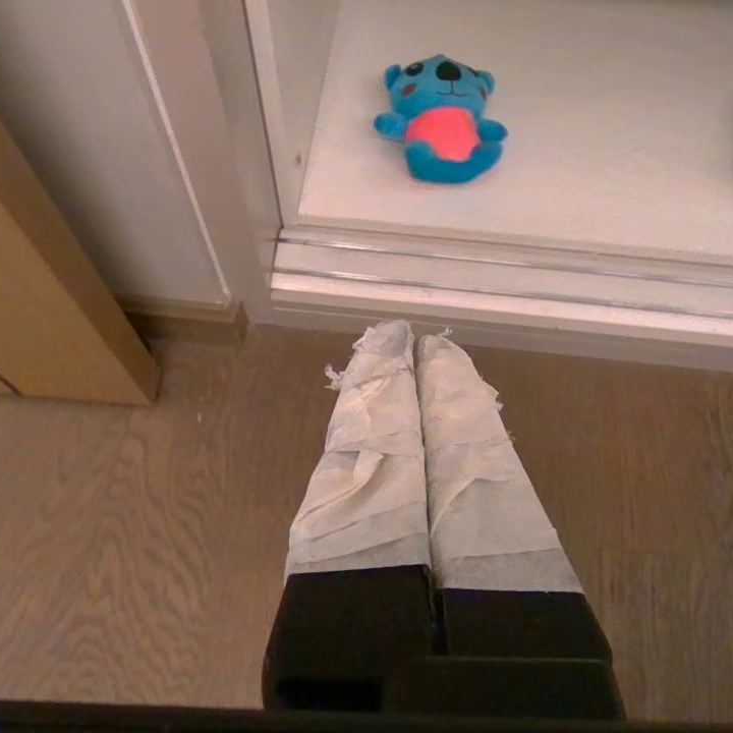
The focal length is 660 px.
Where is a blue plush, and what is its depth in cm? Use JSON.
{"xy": [441, 90], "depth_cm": 76.6}
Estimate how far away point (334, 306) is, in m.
0.781
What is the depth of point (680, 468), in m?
0.744
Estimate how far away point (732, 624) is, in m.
0.675
